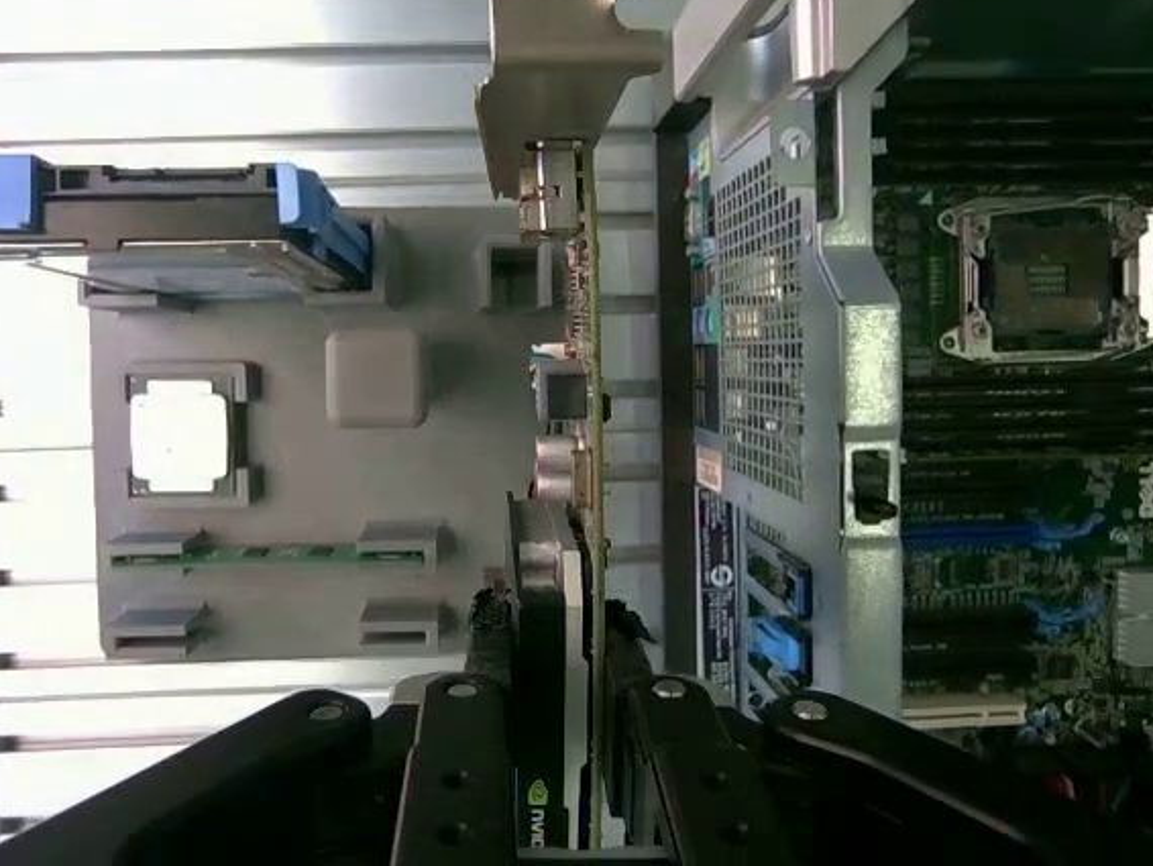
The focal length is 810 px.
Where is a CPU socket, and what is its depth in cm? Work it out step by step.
Pixel: (1056, 274)
Endpoints: (1052, 198), (1052, 361)
Apparent span = 361 − 198 = 163 px
Real span ≈ 7.5 cm
Distance = focal length × real span / apparent span = 810 × 7.5 / 163 = 37.3 cm
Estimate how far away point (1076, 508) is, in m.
0.37
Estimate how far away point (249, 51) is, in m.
0.37
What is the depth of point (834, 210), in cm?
23.0
